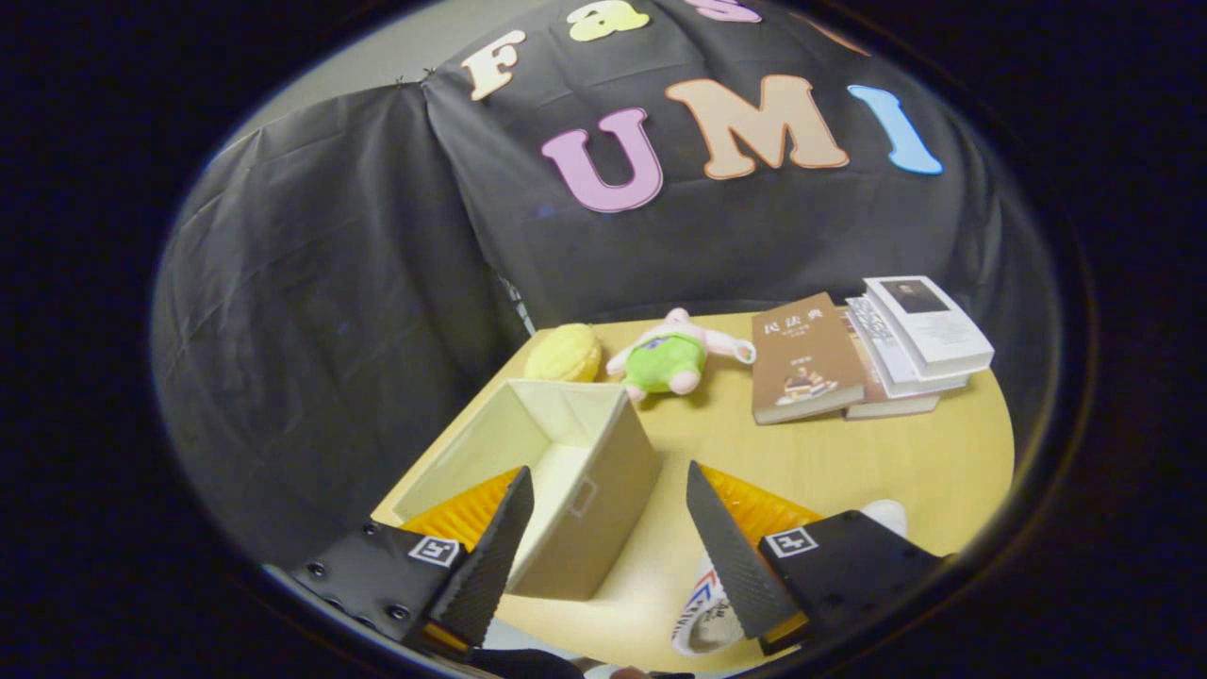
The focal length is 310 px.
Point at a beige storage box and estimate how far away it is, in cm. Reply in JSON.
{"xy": [559, 427], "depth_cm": 43.5}
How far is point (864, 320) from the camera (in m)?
0.396
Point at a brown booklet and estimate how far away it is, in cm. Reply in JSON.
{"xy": [806, 366], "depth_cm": 38.5}
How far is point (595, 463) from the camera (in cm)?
26.0
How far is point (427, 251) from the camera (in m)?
0.775
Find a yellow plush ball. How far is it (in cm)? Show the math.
Position in the image: (563, 361)
Endpoints: (532, 352), (601, 352)
Span in the image = 601 - 532 = 69 px
Physical span ≈ 14.4 cm
Distance = focal length * physical span / span in the image = 310 * 14.4 / 69 = 64.7 cm
